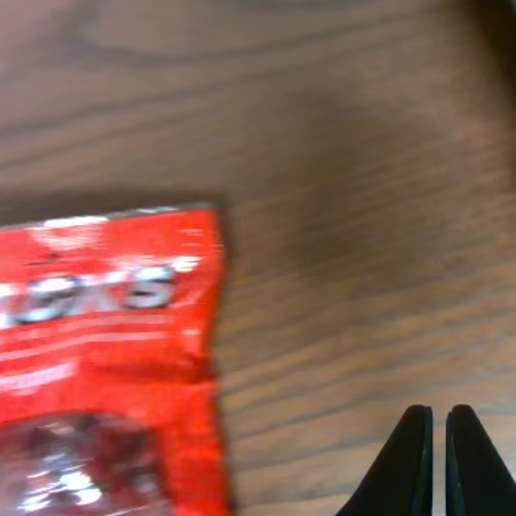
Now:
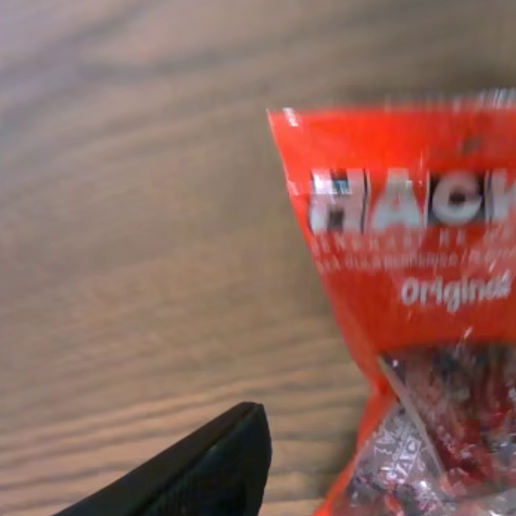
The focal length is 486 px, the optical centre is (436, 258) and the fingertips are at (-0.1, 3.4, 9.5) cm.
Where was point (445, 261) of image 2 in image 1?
[24, 355]
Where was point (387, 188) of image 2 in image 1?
out of view
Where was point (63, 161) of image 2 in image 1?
out of view
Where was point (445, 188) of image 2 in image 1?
[32, 295]
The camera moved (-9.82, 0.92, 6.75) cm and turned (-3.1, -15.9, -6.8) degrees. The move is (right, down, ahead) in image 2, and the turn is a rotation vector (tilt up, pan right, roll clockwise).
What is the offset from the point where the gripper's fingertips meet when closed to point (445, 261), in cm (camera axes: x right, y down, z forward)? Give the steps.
In image 1: (24, 355)
Lens distortion: small
Corrected for the turn = (24, 355) rotated by (3.1, 15.9, 6.8) degrees = (212, 280)
Shift in x = 212 − 445 = -233 px
Pixels from centre = 212 − 436 = -224 px
Depth = (focal length × move right − pixels from centre × move ahead) / shift = (486 × (-9.82) − (-224) × 6.75) / (-233) = (-4772.52 − (-1512)) / (-233) = -3260.52 / (-233) = 14.0 cm
Right of the camera = (x − centre x) × depth / focal length = (445 − 436) × 14.0 / 486 = 0.3 cm
Down from the camera = (y − centre y) × depth / focal length = (261 − 258) × 14.0 / 486 = 0.1 cm
Offset = (right, down, depth) − fingertips = (0.3, 0.1, 14.0) − (-0.1, 3.4, 9.5) = (0.4, -3.3, 4.5) cm
Would closing now pinch that exact spot? no
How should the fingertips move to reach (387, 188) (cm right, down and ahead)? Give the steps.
In image 1: out of view, so can't triangulate
Depth ≈ 14.7 cm
Right of the camera = (x − centre x) × depth / focal length = (387 − 436) × 14.7 / 486 = -1.5 cm
Down from the camera = (y − centre y) × depth / focal length = (188 − 258) × 14.7 / 486 = -2.1 cm
Offset = (right, down, depth) − fingertips = (-1.5, -2.1, 14.7) − (-0.1, 3.4, 9.5) = (-1.4, -5.5, 5.2) cm
Would closing now pinch that exact spot? no
